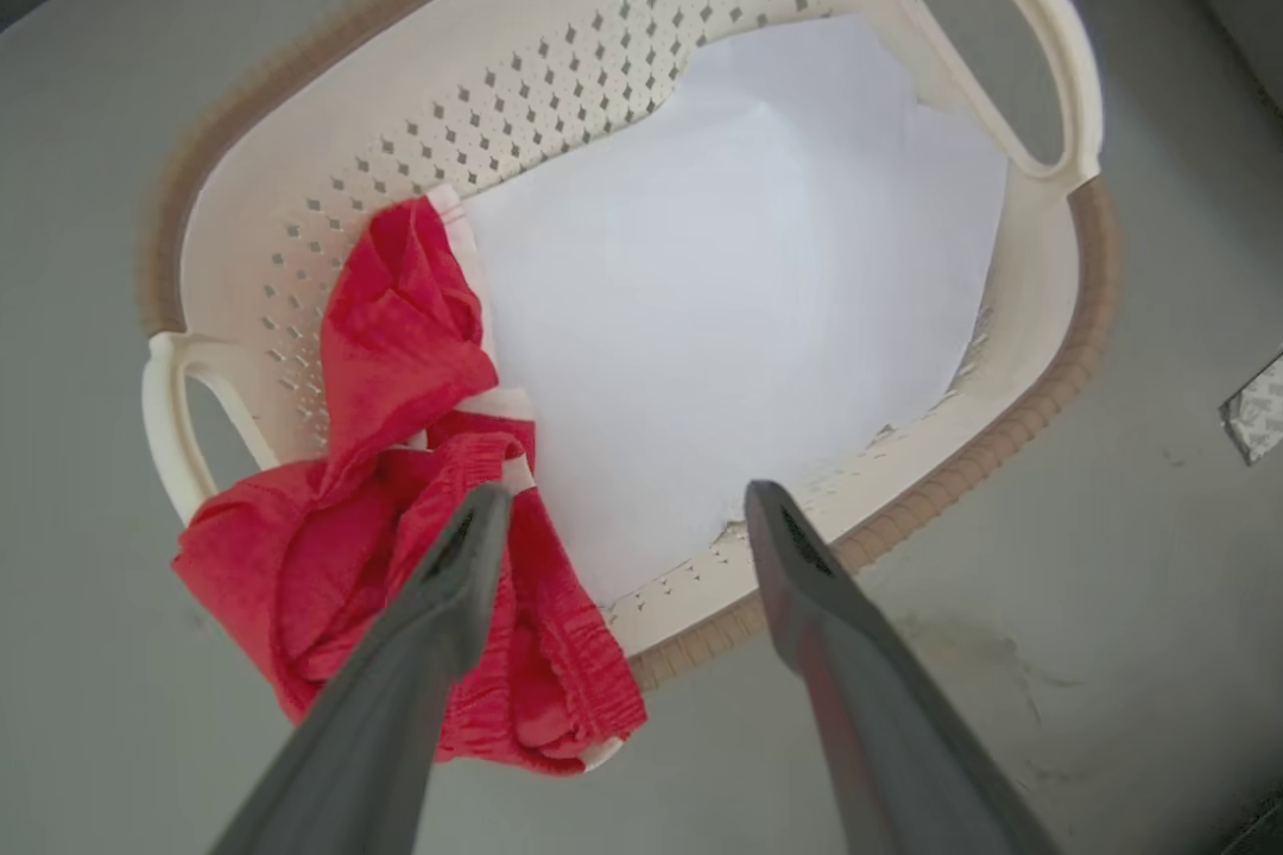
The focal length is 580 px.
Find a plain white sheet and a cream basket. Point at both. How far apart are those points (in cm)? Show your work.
Plain white sheet: pixel (737, 257), depth: about 28.2 cm
Cream basket: pixel (447, 90), depth: about 23.0 cm
Gap in the image plane: about 13.7 cm
Depth gap = 28.2 - 23.0 = 5.2 cm
Total distance = sqrt(gap in the image plane^2 + depth gap^2) = sqrt(13.7^2 + 5.2^2) = 14.7 cm
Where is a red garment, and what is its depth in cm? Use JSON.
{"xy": [304, 544], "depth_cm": 17.3}
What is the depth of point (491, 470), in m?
0.205
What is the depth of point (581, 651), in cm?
18.1
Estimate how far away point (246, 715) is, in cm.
33.1
